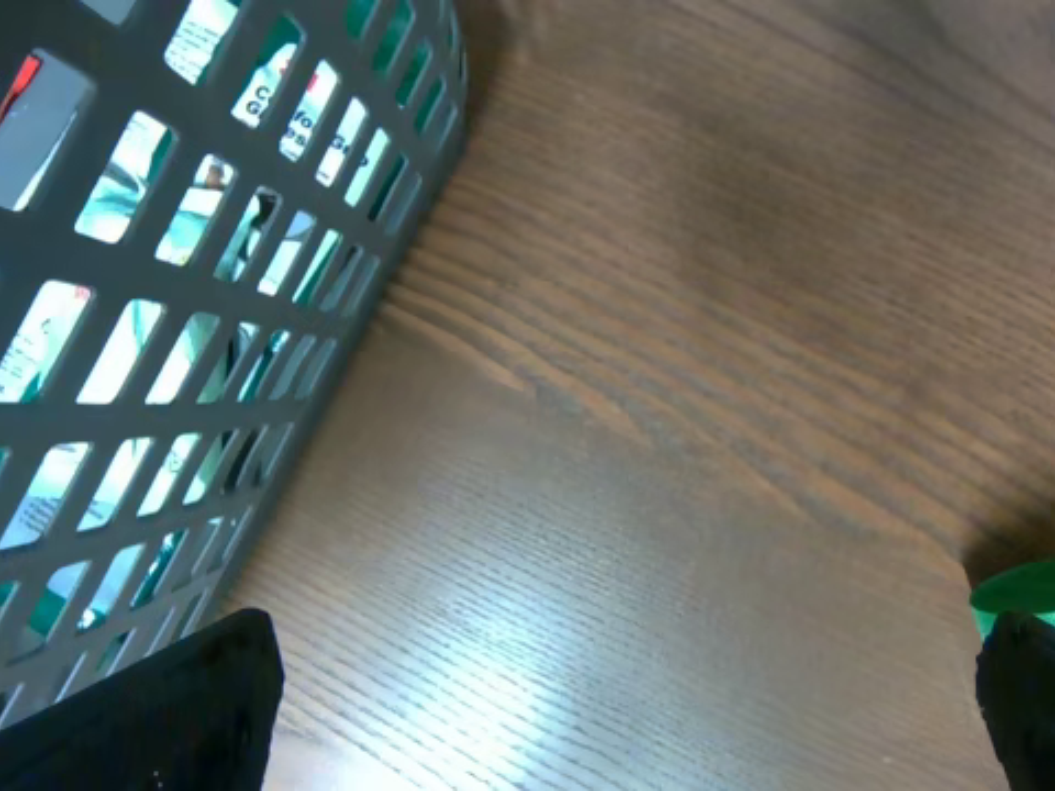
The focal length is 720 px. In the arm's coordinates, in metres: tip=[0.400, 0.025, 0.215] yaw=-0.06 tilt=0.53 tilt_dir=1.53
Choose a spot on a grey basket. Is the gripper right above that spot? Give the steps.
Grey basket: pixel (201, 255)
Where the gripper would land: (638, 509)
Error right in the picture ≈ -0.110 m
Error up in the picture ≈ 0.076 m
Picture right, in the arm's axes = (cos(yaw), sin(yaw)) = (cos(-0.06), sin(-0.06)) = (0.998, -0.060)
Picture up, in the arm's axes = (-sin(yaw), cos(yaw)) = (0.060, 0.998)
Move = error right · picture right + error up · picture up = -0.110 · (0.998, -0.060) + 0.076 · (0.060, 0.998) = (-0.105, 0.082) m
Goal = tip + move = (0.400, 0.025) + (-0.105, 0.082) = (0.295, 0.107) m
Distance to move = √((-0.105)² + 0.082²) = 0.133 m
Lined up (within 0.02 m)? 0.133 ≥ 0.02, so no
